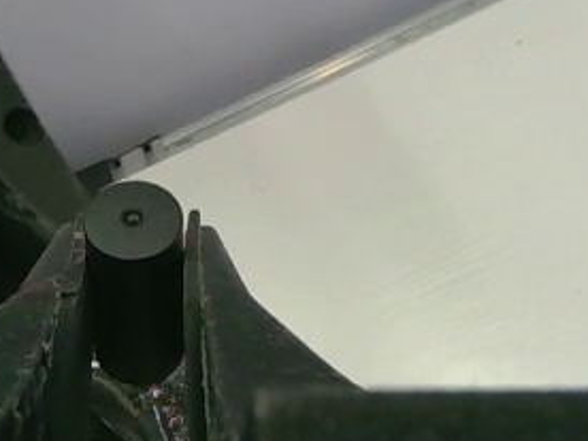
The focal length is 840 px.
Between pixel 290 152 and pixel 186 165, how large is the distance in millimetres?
87

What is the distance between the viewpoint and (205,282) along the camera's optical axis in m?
0.113

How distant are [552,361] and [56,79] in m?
0.416

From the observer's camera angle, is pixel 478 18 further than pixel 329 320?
Yes

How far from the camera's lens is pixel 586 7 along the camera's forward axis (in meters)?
0.648

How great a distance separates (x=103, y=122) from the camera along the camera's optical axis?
2.328ft

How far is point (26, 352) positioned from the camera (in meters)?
0.089

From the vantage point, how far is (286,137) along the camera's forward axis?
65.8cm

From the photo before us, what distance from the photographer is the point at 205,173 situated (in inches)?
26.01

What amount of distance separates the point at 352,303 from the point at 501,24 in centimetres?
25.8

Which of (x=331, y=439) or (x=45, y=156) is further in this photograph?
(x=45, y=156)

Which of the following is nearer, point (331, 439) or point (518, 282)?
point (331, 439)

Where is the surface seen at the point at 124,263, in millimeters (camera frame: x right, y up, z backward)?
(-23, -6, -114)

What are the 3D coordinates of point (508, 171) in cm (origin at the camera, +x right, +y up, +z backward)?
(14.3, 3.4, -59.0)

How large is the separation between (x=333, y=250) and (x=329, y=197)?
0.046 metres

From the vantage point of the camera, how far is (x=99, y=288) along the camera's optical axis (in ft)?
0.395

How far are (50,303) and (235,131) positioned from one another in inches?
22.86

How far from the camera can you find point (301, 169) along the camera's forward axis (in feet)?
2.095

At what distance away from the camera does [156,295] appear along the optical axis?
0.120 meters

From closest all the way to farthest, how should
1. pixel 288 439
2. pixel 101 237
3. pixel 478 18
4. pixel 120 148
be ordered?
pixel 288 439 < pixel 101 237 < pixel 478 18 < pixel 120 148

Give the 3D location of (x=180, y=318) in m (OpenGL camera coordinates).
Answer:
(-0.017, -0.015, -0.126)

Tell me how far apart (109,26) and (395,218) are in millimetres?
263

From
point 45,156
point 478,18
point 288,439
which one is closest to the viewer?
point 288,439
